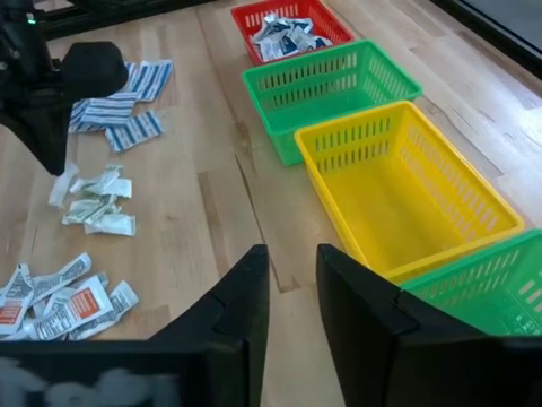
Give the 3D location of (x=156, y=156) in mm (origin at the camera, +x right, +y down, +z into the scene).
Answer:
(-127, -52, 405)

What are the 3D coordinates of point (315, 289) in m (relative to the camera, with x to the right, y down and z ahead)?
(0.035, 0.068, 0.290)

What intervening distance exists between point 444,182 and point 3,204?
0.43 m

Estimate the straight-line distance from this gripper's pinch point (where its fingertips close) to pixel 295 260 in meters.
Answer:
0.20

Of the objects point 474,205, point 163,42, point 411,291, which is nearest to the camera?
point 411,291

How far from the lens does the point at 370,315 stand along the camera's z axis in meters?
0.07

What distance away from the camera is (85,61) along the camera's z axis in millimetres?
299

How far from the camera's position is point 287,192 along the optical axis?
35.4 centimetres

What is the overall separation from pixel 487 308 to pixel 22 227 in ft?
1.36

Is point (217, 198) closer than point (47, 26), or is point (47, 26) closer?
point (217, 198)

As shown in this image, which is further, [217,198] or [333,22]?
[333,22]

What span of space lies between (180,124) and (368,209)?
9.57 inches

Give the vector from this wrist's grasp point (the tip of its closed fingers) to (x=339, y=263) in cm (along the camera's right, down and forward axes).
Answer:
(0.8, -0.3, -1.9)

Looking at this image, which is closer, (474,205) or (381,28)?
(474,205)

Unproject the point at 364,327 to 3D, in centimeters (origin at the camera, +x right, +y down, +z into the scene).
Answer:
(1.8, 2.4, 7.1)

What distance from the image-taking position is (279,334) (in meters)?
0.27

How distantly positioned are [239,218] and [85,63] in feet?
0.60

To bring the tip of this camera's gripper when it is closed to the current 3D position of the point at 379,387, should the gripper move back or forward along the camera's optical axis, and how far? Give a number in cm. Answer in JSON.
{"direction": "back", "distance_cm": 4.4}

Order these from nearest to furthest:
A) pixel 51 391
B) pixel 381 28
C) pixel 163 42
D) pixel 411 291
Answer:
pixel 51 391 < pixel 411 291 < pixel 381 28 < pixel 163 42

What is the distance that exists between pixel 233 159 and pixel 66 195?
179 mm

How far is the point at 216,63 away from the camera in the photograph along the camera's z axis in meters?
0.51

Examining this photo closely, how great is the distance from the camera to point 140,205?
1.190 feet

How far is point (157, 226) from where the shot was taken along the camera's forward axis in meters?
0.34

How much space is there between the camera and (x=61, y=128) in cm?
34.6

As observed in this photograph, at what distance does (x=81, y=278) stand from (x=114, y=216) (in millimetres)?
65

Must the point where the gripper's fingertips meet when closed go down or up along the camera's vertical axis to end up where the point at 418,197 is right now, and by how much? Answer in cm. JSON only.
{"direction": "up", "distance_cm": 2.3}

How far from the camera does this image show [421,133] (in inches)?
12.57
